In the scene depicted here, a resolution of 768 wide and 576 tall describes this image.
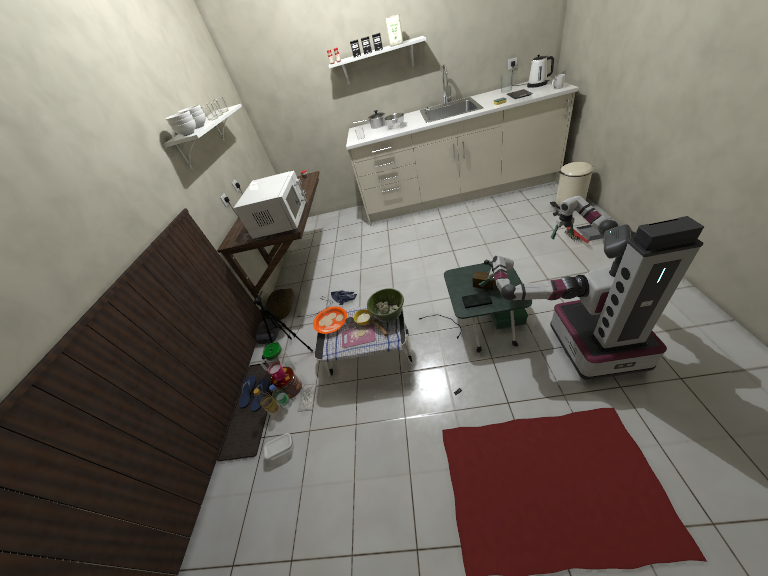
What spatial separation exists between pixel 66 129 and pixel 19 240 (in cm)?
60.1

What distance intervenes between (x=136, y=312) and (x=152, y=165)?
0.924 m

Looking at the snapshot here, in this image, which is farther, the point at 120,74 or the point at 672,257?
the point at 120,74

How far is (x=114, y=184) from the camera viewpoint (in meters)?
1.560

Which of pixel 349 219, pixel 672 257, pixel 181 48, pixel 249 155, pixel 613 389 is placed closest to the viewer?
pixel 672 257

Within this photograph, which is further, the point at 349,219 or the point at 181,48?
the point at 349,219

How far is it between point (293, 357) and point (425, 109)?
2.780 meters

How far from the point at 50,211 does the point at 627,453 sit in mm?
2772

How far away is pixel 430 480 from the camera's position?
1.534m

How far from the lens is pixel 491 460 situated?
5.034 ft

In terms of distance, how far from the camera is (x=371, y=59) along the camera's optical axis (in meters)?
2.930

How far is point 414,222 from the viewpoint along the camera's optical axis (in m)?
3.346

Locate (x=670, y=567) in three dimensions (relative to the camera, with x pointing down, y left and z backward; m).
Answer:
(1.065, -1.091, -1.152)

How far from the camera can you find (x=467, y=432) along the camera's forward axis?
65.12 inches

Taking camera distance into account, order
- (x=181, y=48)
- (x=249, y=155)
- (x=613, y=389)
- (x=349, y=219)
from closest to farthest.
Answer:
(x=613, y=389)
(x=181, y=48)
(x=249, y=155)
(x=349, y=219)

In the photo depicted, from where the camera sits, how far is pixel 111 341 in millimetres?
1384

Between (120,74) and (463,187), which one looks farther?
(463,187)

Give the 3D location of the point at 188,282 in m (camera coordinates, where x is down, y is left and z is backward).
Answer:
(-0.035, 1.237, -1.913)

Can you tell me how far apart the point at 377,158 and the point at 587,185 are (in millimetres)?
1946

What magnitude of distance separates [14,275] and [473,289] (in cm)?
214.6

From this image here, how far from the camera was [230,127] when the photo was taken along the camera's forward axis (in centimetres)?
280.4

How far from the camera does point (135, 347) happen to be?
1491 millimetres

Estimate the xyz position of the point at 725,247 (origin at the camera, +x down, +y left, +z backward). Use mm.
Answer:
(-234, -1976, -1749)
